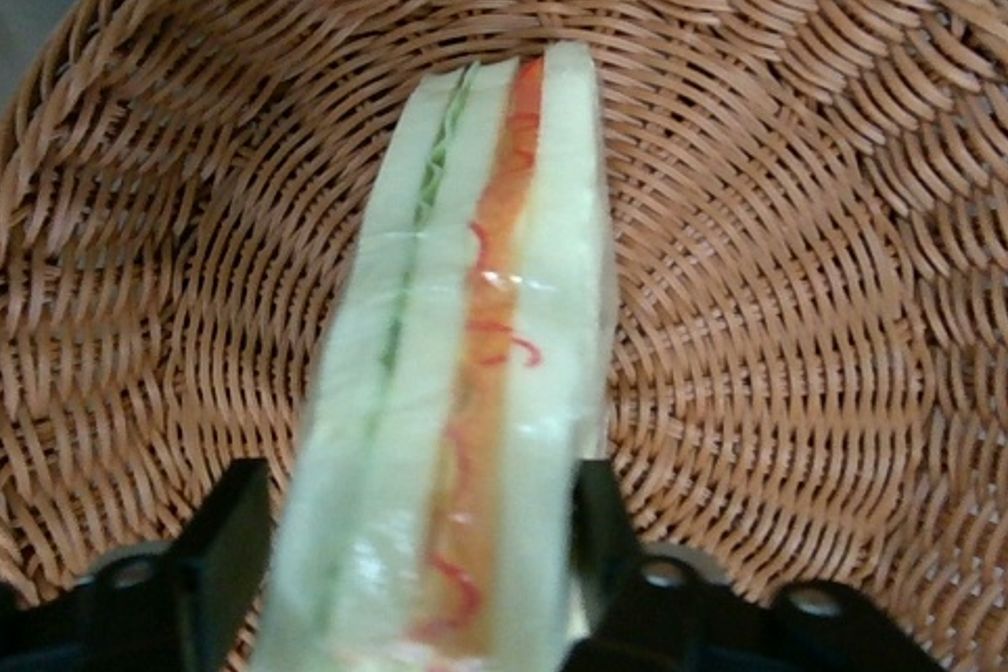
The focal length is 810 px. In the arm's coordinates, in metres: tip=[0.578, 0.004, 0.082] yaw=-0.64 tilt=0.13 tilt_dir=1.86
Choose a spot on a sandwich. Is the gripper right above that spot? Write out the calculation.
Sandwich: pixel (482, 308)
Where the gripper would land: (426, 492)
Gap right in the picture ≈ 0.011 m
Gap up in the picture ≈ 0.038 m
Picture right, in the arm's axes = (cos(yaw), sin(yaw)) = (cos(-0.64), sin(-0.64)) = (0.802, -0.597)
Picture up, in the arm's axes = (-sin(yaw), cos(yaw)) = (0.597, 0.802)
Move = gap right × picture right + gap up × picture up = 0.011 × (0.802, -0.597) + 0.038 × (0.597, 0.802) = (0.032, 0.024) m
Target = tip + move = (0.578, 0.004) + (0.032, 0.024) = (0.610, 0.028) m
Length of the move = √(0.032² + 0.024²) = 0.040 m
Lined up (within 0.02 m)? 0.040 ≥ 0.02, so no
